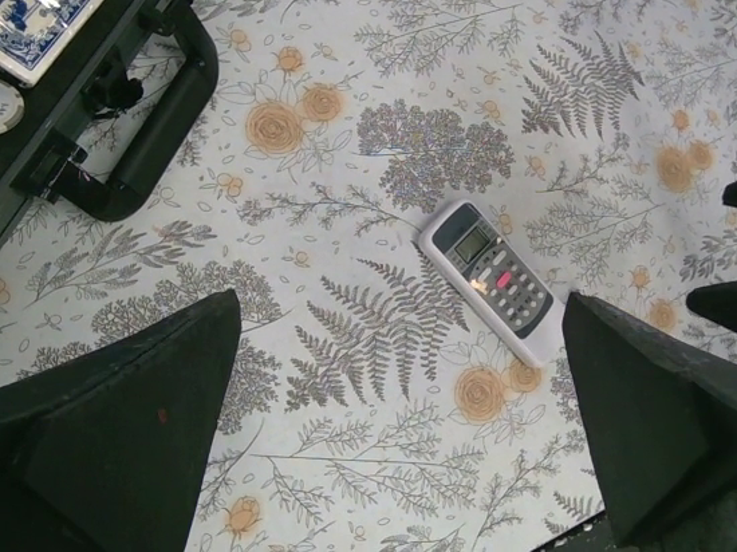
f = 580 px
[request] Forward gap along the gripper's axis between gripper tips and the remote? (in centimeters) Round it. Reply in plain English.
[reply] 17 centimeters more.
[request] Which way is the remote, left or right of the gripper jaws? Reply in plain English.
[reply] From what I can see, right.
